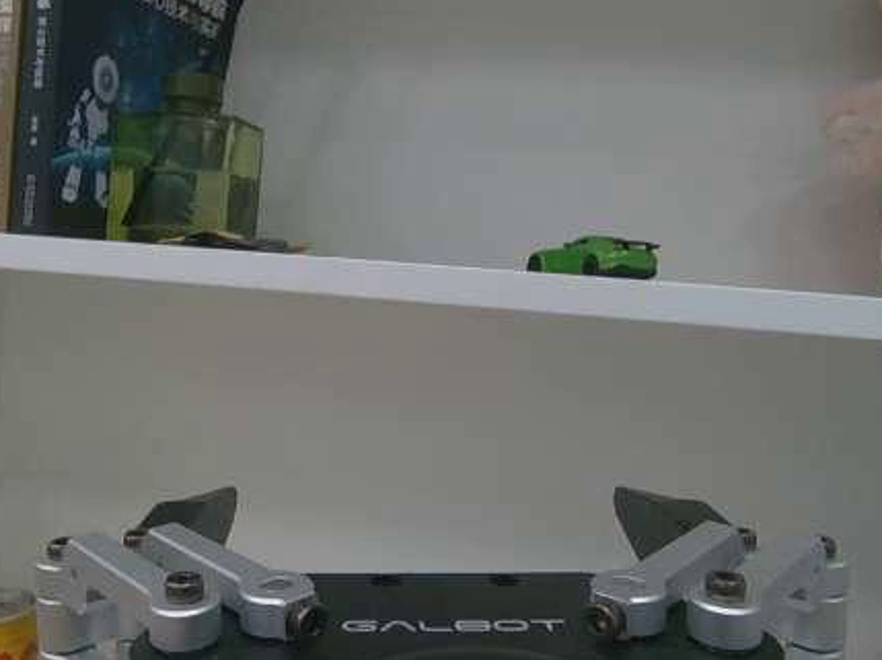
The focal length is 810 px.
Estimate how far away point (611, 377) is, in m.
0.592
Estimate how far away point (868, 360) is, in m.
0.558
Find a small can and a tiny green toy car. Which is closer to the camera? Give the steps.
Small can: at (1, 646), depth ~ 52.9 cm
Tiny green toy car: at (599, 253), depth ~ 41.8 cm
Depths: 41.8 < 52.9
Answer: tiny green toy car
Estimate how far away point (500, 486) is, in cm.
60.8
